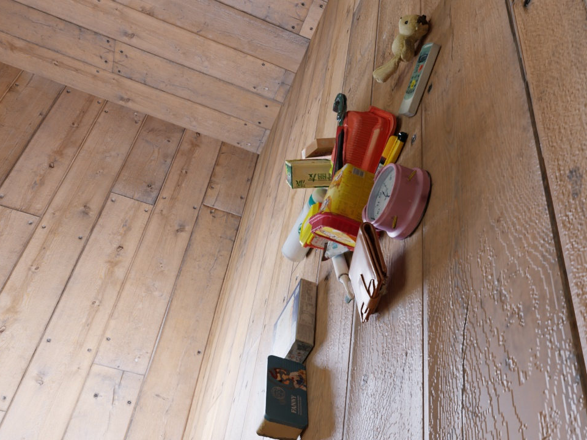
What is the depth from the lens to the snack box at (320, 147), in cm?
148.9
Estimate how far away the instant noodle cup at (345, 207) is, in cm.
100.7
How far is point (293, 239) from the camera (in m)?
1.37
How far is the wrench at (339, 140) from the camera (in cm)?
113.1
